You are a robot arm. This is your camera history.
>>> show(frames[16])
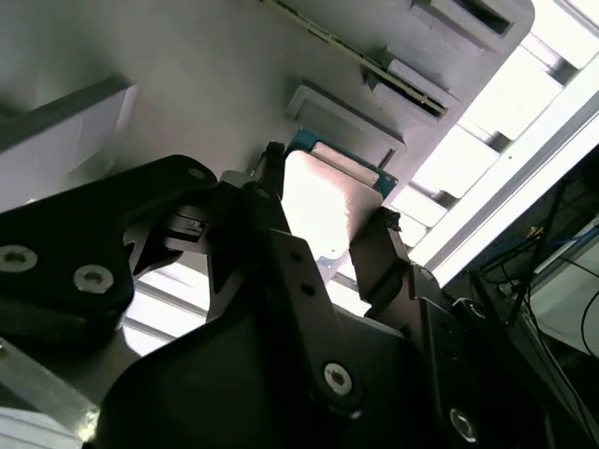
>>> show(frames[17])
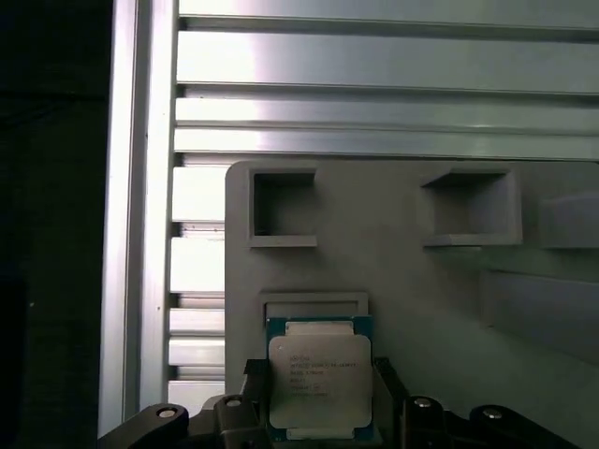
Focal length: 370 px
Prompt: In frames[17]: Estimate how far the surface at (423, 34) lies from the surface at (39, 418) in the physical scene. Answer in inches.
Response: 50.8

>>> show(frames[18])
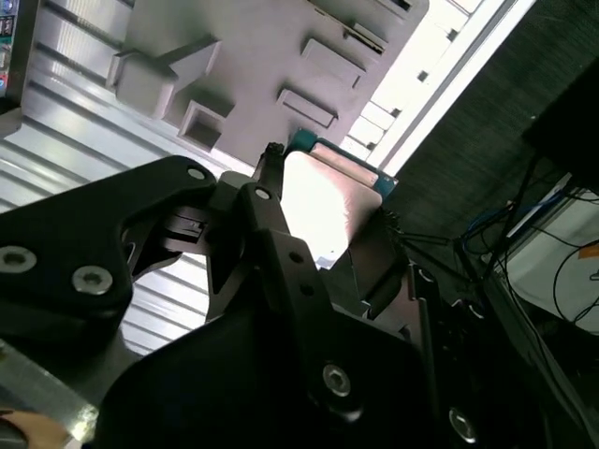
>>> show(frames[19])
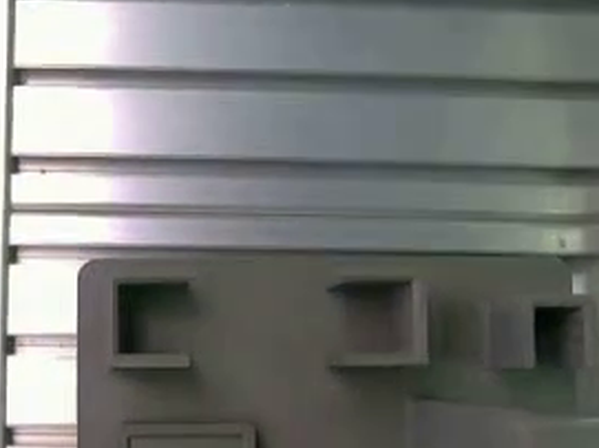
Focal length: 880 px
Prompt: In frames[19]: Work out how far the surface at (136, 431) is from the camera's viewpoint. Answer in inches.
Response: 14.0

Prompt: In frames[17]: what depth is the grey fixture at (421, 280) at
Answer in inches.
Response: 8.1

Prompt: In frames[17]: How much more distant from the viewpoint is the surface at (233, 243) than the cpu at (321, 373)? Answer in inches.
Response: 2.1

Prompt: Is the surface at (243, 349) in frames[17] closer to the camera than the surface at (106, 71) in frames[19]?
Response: yes

